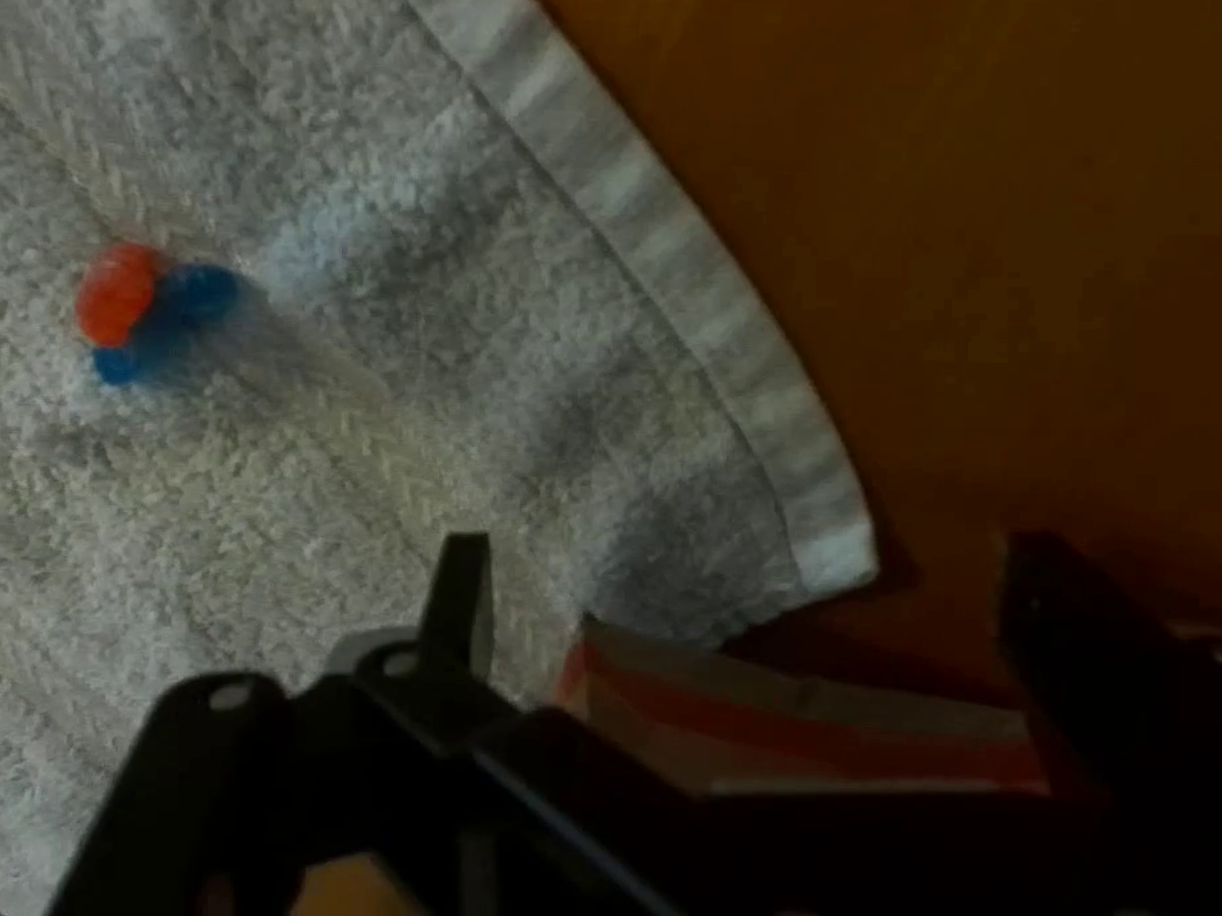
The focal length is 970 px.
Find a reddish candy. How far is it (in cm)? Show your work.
Location: (115, 295)
Opposite edges: (83, 283), (150, 305)
Span in pixels = √((150 - 83)² + (305 - 283)²) = 71 px
Physical span ≈ 1.2 cm
Depth = focal length × physical span / span in pixels = 970 × 1.2 / 71 = 16.4 cm
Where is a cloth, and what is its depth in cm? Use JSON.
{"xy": [20, 541], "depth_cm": 19.2}
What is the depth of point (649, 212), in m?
0.160
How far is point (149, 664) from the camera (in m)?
0.202
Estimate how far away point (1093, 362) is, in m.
0.166
